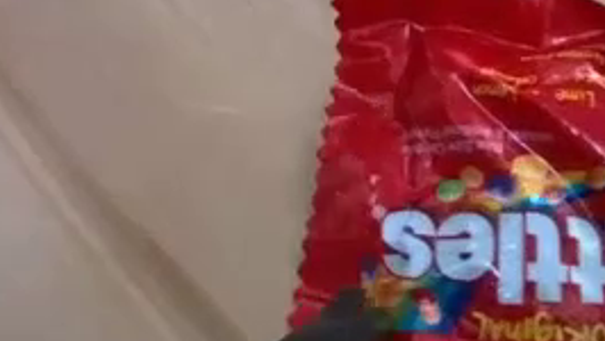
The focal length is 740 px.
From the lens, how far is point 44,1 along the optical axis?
0.415 feet

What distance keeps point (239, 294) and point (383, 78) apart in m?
0.033

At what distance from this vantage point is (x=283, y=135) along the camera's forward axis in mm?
104

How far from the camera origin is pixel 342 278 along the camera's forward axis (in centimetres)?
8.9

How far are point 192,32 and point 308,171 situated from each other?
1.22 inches

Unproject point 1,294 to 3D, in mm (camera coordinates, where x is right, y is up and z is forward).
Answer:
(-37, -16, 102)

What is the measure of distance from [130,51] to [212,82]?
0.048 ft

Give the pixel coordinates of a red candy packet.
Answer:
(560, 230)

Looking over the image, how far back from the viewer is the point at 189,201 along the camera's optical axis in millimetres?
103

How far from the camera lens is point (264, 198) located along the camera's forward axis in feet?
0.328

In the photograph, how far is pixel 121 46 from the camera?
11.8cm

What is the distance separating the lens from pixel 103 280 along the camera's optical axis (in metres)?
0.099

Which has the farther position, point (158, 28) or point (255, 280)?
point (158, 28)

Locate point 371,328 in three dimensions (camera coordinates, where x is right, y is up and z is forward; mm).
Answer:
(8, -17, 80)

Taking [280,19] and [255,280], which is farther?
[280,19]

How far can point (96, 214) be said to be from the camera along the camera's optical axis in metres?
0.104

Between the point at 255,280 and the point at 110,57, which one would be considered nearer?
the point at 255,280
